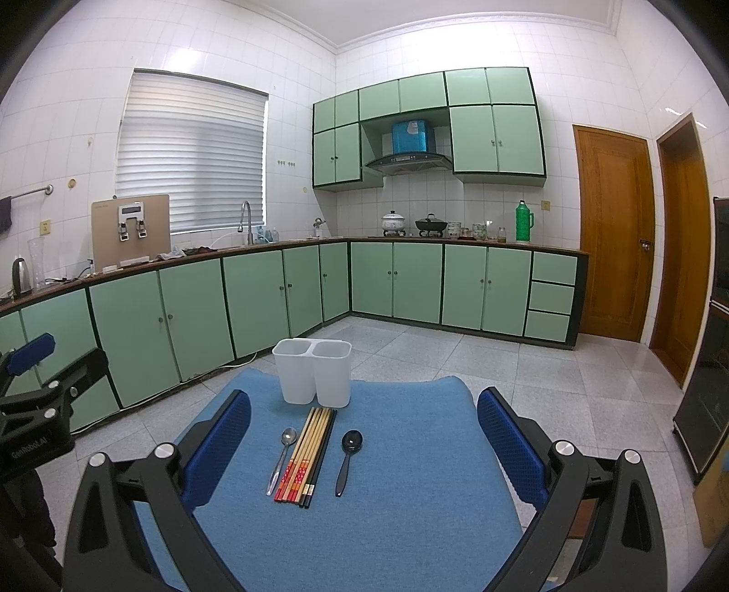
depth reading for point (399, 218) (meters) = 2.61
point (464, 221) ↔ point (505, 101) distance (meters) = 1.29
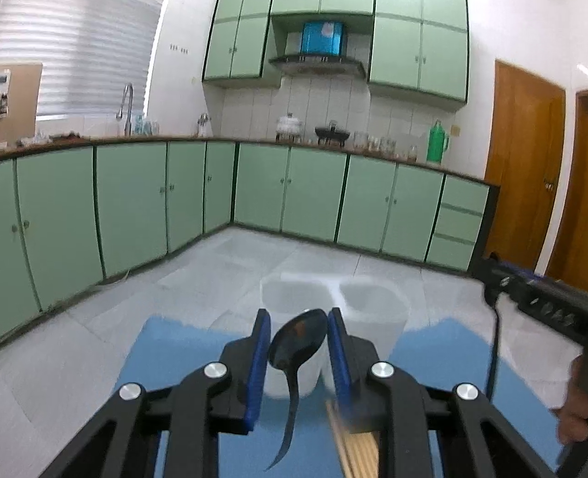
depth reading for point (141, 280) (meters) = 1.44
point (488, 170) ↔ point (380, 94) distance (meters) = 1.22
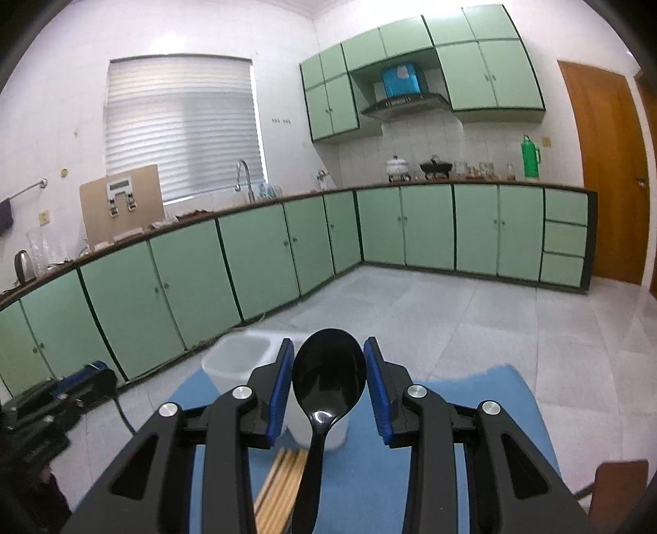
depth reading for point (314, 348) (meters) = 0.11
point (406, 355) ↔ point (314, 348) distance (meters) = 1.16
